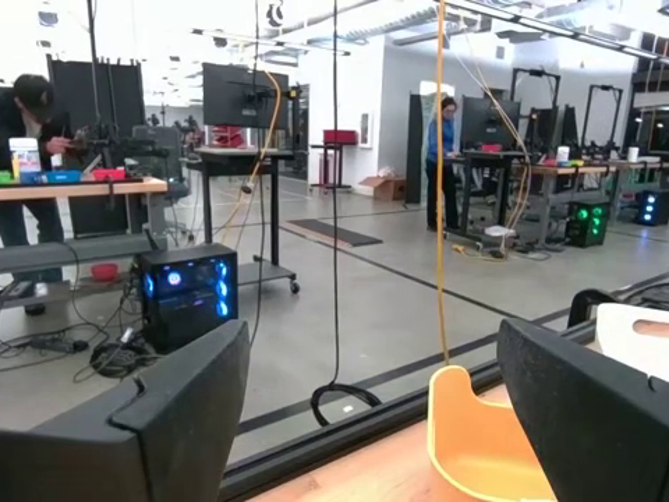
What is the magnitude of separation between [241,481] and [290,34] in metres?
5.18

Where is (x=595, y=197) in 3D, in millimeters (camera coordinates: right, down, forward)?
(2438, -500, 4211)

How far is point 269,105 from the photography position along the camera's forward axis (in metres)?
2.31

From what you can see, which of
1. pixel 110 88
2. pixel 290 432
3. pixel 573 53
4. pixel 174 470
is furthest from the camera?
pixel 573 53

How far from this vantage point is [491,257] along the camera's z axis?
3.59 meters

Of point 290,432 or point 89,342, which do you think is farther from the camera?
point 89,342

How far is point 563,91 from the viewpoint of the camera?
16.070ft

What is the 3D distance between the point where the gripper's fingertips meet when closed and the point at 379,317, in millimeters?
2417

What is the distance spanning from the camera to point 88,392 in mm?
1670

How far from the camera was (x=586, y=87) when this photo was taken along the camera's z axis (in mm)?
4892

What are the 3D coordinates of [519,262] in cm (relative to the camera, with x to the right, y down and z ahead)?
(142.0, 9.2, 347.6)

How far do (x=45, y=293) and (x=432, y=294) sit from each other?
216.0 centimetres

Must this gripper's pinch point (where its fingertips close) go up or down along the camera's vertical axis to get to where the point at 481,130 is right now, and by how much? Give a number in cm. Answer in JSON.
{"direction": "up", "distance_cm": 110.8}

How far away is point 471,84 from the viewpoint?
4.89 meters

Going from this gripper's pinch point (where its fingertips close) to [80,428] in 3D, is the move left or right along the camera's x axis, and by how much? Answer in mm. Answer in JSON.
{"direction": "left", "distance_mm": 42}

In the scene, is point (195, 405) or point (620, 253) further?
point (620, 253)

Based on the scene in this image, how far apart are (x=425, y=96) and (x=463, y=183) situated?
154.0 cm

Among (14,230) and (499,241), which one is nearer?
(14,230)

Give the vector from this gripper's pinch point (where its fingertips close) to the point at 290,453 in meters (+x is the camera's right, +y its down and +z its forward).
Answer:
(-0.042, 0.133, 0.228)

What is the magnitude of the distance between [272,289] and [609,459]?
2840 millimetres

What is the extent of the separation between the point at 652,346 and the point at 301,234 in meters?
3.76

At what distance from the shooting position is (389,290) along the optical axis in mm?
2867

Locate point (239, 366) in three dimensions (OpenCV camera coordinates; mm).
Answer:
(-20, 24, 95)

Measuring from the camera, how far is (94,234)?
199.9 centimetres

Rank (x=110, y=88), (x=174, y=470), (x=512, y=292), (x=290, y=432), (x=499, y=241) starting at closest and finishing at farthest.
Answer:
(x=174, y=470) < (x=290, y=432) < (x=110, y=88) < (x=512, y=292) < (x=499, y=241)

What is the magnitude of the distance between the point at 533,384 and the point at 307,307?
2536 millimetres

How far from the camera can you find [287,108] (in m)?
2.45
